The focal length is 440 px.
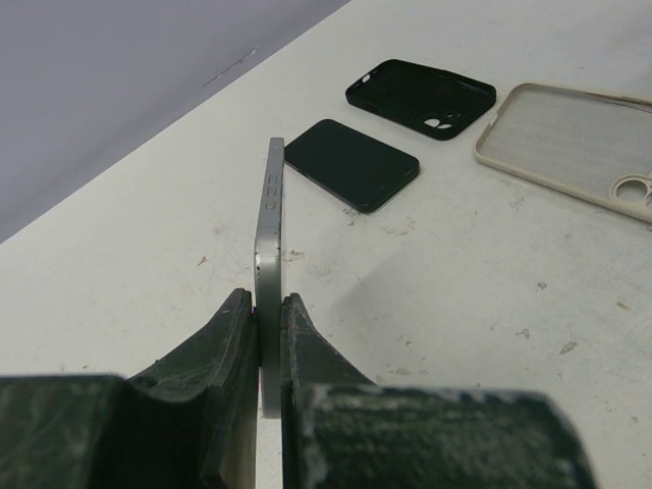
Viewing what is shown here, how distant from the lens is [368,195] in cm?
38.9

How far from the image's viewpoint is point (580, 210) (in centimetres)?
32.6

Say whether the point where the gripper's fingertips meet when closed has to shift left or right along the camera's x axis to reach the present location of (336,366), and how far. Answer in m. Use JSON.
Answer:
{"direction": "right", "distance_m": 0.021}

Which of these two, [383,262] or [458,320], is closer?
[458,320]

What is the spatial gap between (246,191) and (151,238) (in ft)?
0.38

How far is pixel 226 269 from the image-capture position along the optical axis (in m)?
0.40

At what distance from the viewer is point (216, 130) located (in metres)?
0.56

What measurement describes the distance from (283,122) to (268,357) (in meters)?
0.43

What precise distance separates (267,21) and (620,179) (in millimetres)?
527

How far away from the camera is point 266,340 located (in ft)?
0.40

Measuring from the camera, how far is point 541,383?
0.26 metres

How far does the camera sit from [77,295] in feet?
1.43

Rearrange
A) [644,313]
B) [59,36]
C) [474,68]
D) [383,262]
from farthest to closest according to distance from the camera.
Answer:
1. [59,36]
2. [474,68]
3. [383,262]
4. [644,313]

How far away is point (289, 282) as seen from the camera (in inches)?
14.30

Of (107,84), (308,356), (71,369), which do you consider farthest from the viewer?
(107,84)

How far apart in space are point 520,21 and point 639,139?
8.72 inches

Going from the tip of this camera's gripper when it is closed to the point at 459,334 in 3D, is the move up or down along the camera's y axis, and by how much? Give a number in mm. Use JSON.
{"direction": "down", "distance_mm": 40}

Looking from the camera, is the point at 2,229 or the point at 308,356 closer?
the point at 308,356

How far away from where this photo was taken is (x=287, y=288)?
1.181 feet

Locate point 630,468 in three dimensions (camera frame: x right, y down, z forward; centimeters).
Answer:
(14.8, 10.9, 22.6)

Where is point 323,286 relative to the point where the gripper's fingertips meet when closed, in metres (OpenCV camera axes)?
(0.016, 0.015, 0.202)

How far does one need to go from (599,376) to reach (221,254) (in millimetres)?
300

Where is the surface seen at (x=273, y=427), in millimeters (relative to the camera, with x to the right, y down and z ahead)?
(-5, 19, 45)

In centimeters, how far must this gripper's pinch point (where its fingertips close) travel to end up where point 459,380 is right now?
17.4

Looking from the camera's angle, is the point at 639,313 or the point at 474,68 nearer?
the point at 639,313

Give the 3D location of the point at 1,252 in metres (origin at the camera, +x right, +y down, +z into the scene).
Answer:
(-0.428, 0.010, 0.540)

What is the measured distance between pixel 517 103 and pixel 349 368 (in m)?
0.40
